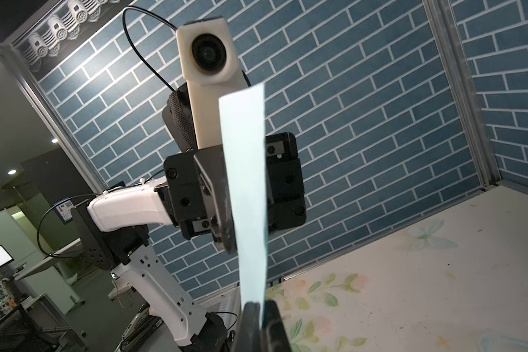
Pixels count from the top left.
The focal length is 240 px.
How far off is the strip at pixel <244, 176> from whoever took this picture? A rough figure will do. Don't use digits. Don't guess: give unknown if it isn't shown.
seventy-nine millimetres
